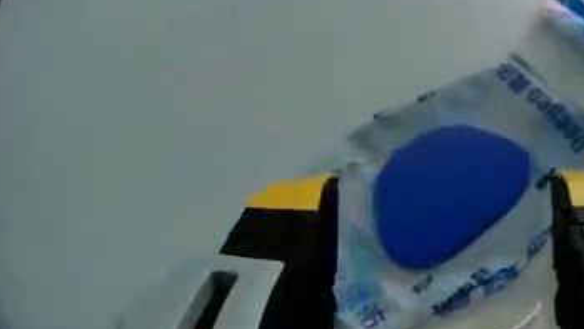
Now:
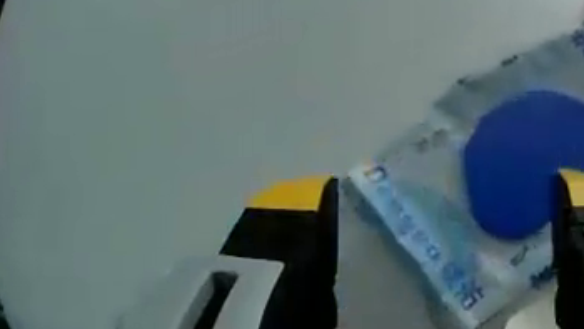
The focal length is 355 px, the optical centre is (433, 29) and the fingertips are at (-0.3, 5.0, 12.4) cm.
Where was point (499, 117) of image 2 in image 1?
[412, 151]
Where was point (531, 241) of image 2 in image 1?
[436, 271]
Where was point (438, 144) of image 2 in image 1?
[350, 176]
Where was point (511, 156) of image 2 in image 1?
[424, 188]
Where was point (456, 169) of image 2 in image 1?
[367, 200]
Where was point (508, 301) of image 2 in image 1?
[409, 325]
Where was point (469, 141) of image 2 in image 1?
[380, 173]
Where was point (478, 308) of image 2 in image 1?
out of view
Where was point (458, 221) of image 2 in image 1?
[366, 248]
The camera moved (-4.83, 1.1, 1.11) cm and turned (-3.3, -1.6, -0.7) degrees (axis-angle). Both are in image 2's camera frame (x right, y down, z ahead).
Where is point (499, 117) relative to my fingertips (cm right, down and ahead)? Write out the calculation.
Match in image 1: (412, 151)
Lens distortion: small
With the camera's turn undone = (412, 151) rotated by (3.3, 1.6, 0.7) degrees = (421, 128)
Shift in x = 421 - 499 = -78 px
Pixels from centre = 421 - 433 = -12 px
Depth = (focal length × move right - pixels from centre × move ahead) / shift = (355 × (-4.83) - (-12) × 1.11) / (-78) = (-1714.65 - (-13.32)) / (-78) = -1701.33 / (-78) = 21.8 cm
Right of the camera ≈ 4.2 cm
Down from the camera ≈ 5.6 cm
Offset = (right, down, depth) - fingertips = (4.2, 5.6, 21.8) - (-0.3, 5.0, 12.4) = (4.5, 0.6, 9.4) cm
Between the fingers? no
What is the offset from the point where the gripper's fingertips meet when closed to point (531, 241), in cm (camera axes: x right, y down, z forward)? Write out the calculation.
Match in image 1: (436, 271)
Lens distortion: too large to triangulate
Depth by eye ≈ 16.3 cm
Right of the camera ≈ 5.3 cm
Down from the camera ≈ 11.5 cm
Offset = (right, down, depth) - fingertips = (5.3, 11.5, 16.3) - (-0.3, 5.0, 12.4) = (5.6, 6.5, 3.9) cm
Between the fingers? no
